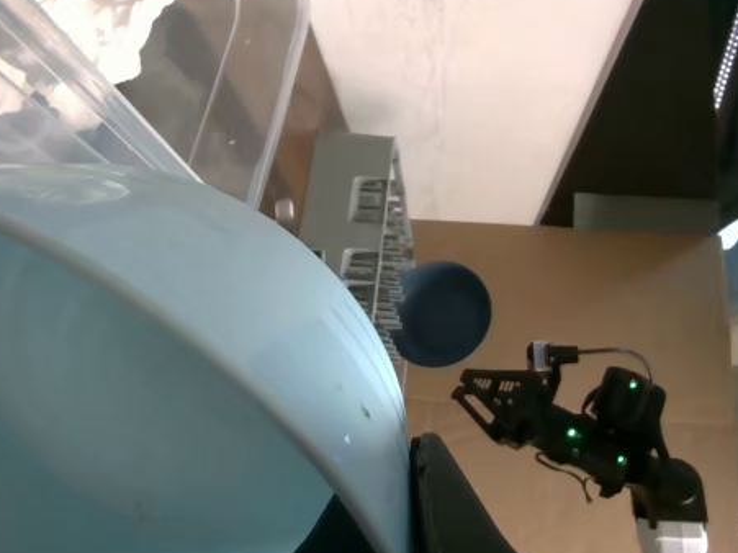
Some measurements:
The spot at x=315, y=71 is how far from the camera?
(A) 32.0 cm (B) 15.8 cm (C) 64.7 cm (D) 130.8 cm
C
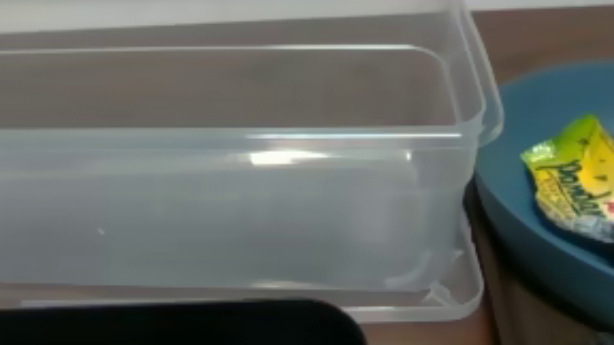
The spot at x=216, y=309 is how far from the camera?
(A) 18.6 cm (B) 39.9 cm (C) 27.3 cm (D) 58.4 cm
C
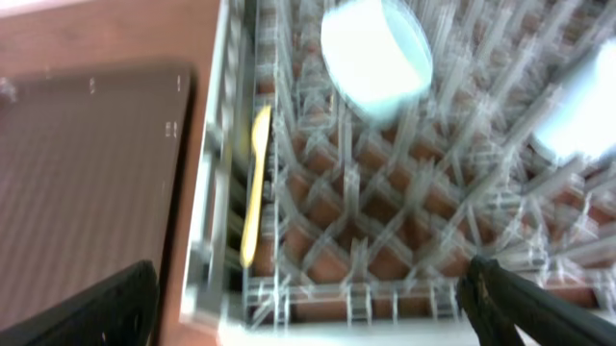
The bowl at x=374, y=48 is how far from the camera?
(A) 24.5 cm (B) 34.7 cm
A
